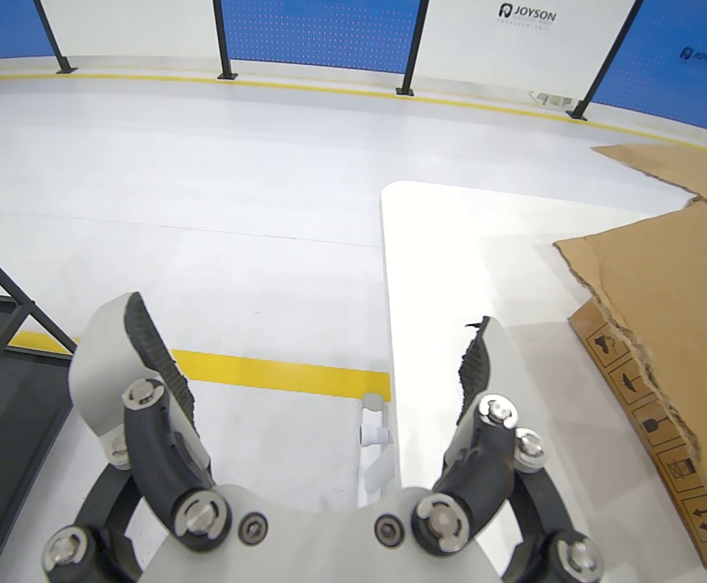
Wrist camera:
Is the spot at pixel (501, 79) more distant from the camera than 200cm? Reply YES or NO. YES
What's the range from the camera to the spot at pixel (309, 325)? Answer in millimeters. Roughly 1117mm
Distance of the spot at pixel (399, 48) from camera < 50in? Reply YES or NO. NO
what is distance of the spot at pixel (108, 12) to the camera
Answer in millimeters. Roughly 2048mm
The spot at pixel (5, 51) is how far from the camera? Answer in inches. Roughly 82.5in
